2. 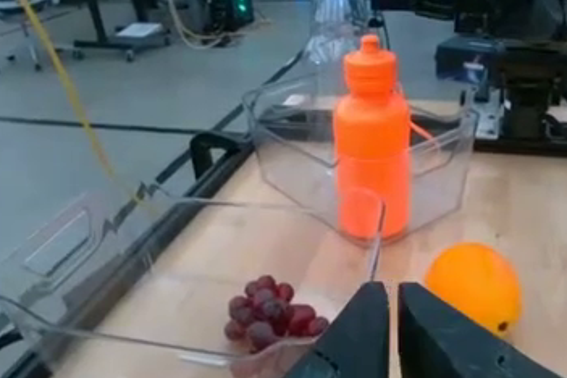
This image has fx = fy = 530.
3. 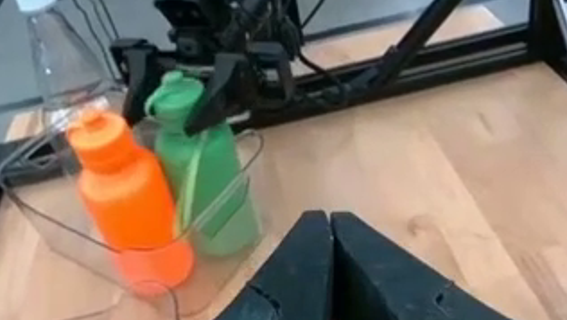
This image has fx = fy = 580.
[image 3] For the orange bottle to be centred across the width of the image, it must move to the right.
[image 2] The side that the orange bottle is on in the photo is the right.
